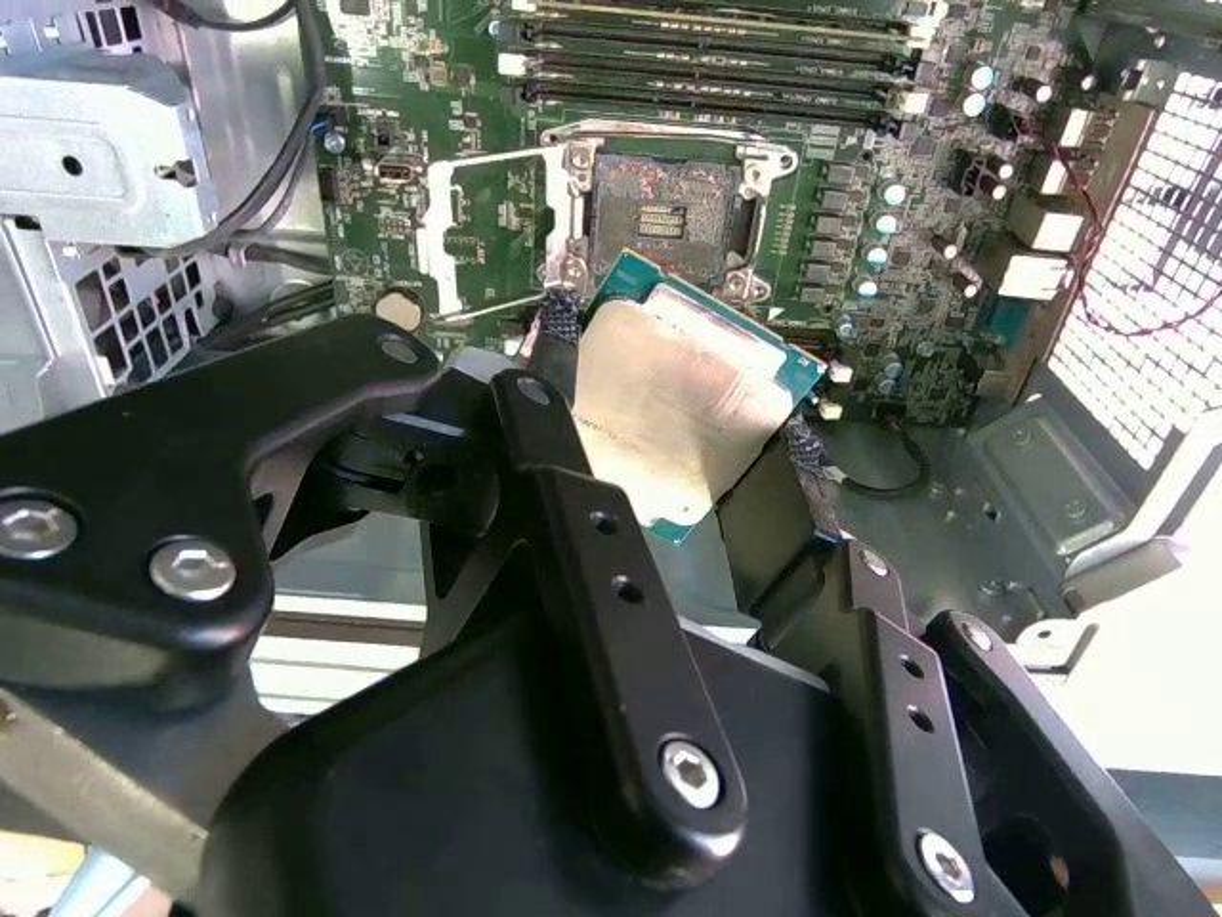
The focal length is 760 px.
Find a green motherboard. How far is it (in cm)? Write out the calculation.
Pixel: (808, 157)
Opposite edges: (325, 212), (1007, 212)
Size in the image = 1007 - 325 = 682 px
Physical size ≈ 28.5 cm
Distance = focal length · physical size / size in the image = 760 · 28.5 / 682 = 31.8 cm
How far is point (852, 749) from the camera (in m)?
0.081
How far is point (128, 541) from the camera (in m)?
0.061
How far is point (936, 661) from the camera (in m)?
0.097
